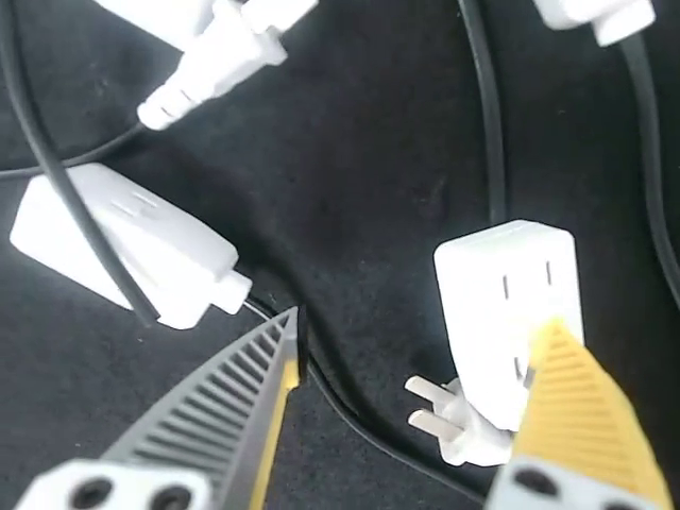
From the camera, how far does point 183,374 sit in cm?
15.5

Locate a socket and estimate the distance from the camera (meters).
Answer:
(509,299), 0.117 meters

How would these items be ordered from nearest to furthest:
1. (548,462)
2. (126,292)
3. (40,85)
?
(548,462)
(126,292)
(40,85)

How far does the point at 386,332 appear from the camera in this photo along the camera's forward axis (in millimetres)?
147

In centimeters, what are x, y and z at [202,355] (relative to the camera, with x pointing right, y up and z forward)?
(-4.0, -3.4, 15.3)

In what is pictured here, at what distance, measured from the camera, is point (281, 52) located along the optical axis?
0.397ft

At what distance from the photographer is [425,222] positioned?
136mm

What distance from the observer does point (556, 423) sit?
0.092 m

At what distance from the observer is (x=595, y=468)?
8.1 centimetres

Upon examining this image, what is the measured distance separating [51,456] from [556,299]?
17.1 cm

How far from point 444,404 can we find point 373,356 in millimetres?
25

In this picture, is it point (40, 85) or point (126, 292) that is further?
point (40, 85)

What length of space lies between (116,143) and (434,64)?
0.089m

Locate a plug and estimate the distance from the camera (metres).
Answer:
[459,428], 0.136 metres

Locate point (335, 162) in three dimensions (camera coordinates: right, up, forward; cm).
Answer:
(0.2, 2.4, 13.3)

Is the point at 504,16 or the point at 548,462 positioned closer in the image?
the point at 548,462

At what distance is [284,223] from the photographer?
139 millimetres

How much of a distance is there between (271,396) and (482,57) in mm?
96

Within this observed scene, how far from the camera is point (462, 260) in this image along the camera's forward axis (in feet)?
0.388
